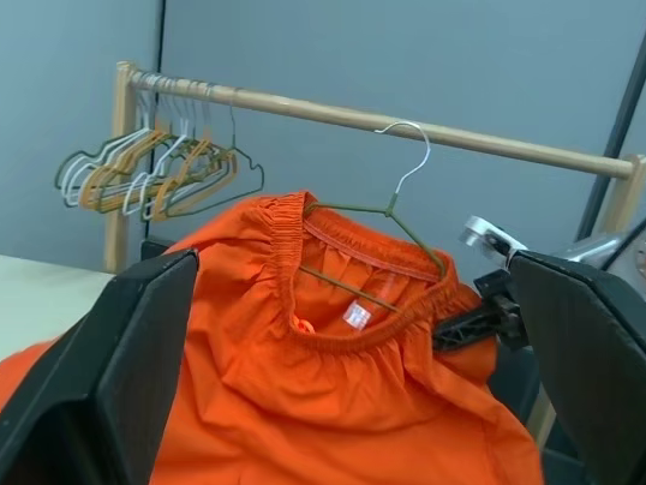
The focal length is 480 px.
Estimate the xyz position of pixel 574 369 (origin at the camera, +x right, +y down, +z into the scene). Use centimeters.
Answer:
(4.3, 2.2, 8.2)

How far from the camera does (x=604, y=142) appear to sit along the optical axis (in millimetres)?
1153

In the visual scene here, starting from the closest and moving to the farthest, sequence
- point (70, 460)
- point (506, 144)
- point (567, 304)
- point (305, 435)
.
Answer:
point (70, 460) < point (567, 304) < point (305, 435) < point (506, 144)

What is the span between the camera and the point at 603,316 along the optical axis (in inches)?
2.96

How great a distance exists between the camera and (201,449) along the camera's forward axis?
34.3cm

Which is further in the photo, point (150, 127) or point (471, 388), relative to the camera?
point (150, 127)

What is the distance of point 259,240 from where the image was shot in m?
0.383

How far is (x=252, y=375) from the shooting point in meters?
0.369

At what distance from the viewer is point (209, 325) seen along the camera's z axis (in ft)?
1.197

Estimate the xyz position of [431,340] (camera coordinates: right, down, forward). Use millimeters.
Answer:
(89, 81, 393)

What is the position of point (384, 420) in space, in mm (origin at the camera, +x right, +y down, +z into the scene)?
(48, 141, 375)

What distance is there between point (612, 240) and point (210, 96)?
0.525m

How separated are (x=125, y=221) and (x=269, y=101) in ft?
0.968

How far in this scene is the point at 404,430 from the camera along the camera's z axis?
1.261 ft

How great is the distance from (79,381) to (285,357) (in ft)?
1.083

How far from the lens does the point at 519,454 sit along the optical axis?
379 millimetres

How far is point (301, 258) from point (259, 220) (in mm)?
53

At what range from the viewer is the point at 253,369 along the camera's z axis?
37.2 centimetres

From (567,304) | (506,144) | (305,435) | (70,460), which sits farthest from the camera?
(506,144)

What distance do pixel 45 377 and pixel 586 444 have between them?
8.4 cm

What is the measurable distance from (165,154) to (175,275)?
627 millimetres

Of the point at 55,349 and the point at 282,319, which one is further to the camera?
the point at 282,319

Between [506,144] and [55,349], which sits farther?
[506,144]
